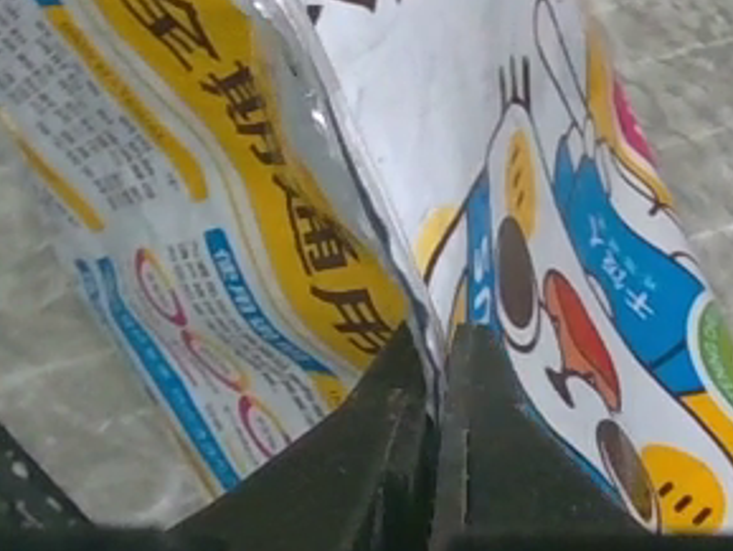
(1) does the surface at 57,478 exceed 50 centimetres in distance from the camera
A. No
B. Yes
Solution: A
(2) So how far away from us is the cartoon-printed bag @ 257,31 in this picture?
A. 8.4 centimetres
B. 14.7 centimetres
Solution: B
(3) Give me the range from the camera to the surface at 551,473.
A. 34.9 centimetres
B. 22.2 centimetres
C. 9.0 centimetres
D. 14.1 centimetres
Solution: C
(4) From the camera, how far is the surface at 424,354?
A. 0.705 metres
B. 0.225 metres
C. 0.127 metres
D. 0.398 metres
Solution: C
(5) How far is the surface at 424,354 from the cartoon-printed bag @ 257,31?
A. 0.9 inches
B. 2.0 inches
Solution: B
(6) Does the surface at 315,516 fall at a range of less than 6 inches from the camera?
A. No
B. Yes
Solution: B
